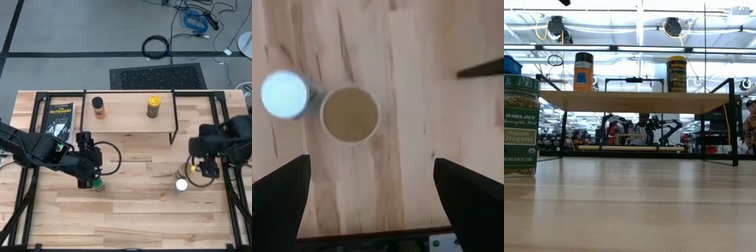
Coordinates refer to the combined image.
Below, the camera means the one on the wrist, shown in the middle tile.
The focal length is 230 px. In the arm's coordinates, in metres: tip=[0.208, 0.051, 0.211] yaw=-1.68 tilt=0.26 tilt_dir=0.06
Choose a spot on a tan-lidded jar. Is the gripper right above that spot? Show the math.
Tan-lidded jar: at (349, 113)
Spot straight below the gripper: (368, 135)
Offset right in the picture ≈ -0.018 m
Offset up in the picture ≈ 0.021 m
Picture right, in the arm's axes = (cos(yaw), sin(yaw)) = (cos(-1.68), sin(-1.68)) = (-0.109, -0.994)
Picture up, in the arm's axes = (-sin(yaw), cos(yaw)) = (0.994, -0.109)
Move = offset right × picture right + offset up × picture up = -0.018 × (-0.109, -0.994) + 0.021 × (0.994, -0.109) = (0.023, 0.016) m
Goal = tip + move = (0.208, 0.051) + (0.023, 0.016) = (0.231, 0.067) m
Length of the move = √(0.023² + 0.016²) = 0.028 m
Lined up (within 0.02 m)? 0.028 ≥ 0.02, so no
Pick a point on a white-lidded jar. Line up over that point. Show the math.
White-lidded jar: at (285, 94)
Spot straight below the gripper: (368, 135)
Offset right in the picture ≈ -0.081 m
Offset up in the picture ≈ 0.038 m
Picture right, in the arm's axes = (cos(yaw), sin(yaw)) = (cos(-1.68), sin(-1.68)) = (-0.109, -0.994)
Picture up, in the arm's axes = (-sin(yaw), cos(yaw)) = (0.994, -0.109)
Move = offset right × picture right + offset up × picture up = -0.081 × (-0.109, -0.994) + 0.038 × (0.994, -0.109) = (0.047, 0.076) m
Goal = tip + move = (0.208, 0.051) + (0.047, 0.076) = (0.255, 0.127) m
Length of the move = √(0.047² + 0.076²) = 0.089 m
Lined up before the move (within 0.02 m)? 0.089 ≥ 0.02, so no
